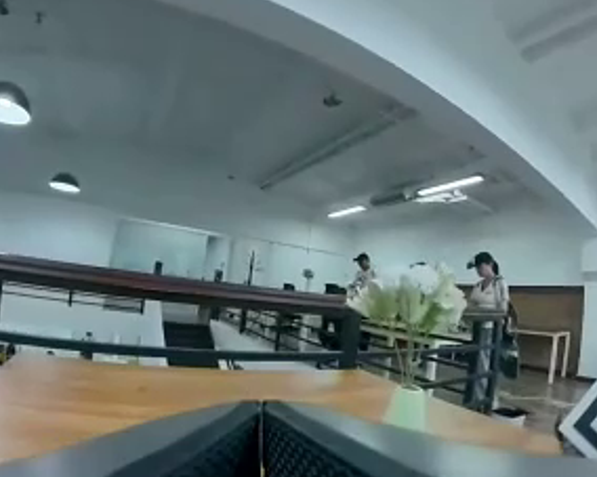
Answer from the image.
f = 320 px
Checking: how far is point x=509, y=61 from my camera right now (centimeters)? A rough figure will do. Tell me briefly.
Along the camera's viewing axis, point x=509, y=61 is 242 cm out.
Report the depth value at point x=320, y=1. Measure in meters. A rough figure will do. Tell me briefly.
Looking through the camera, point x=320, y=1 is about 1.31 m away.
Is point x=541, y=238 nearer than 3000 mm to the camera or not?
nope
